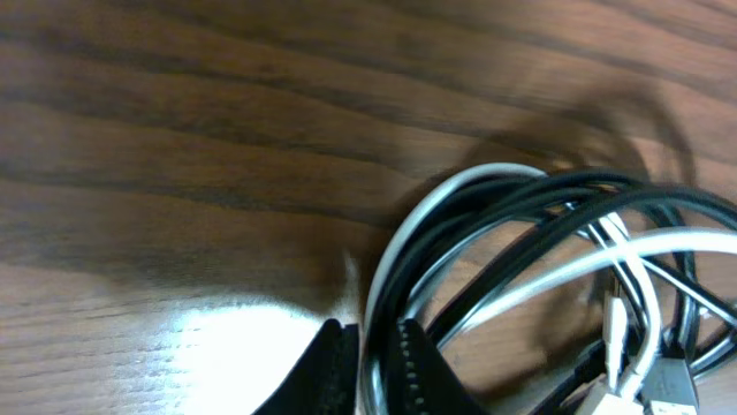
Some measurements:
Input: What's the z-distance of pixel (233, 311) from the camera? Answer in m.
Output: 0.094 metres
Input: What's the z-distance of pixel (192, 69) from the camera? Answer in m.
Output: 0.072 metres
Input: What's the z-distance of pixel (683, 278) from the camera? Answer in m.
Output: 0.117 metres
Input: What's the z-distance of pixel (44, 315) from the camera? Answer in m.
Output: 0.080 metres
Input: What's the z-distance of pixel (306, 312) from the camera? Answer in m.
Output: 0.101 metres
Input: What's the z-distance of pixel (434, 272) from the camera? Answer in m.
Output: 0.096 metres
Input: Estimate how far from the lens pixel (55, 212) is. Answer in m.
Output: 0.074 metres
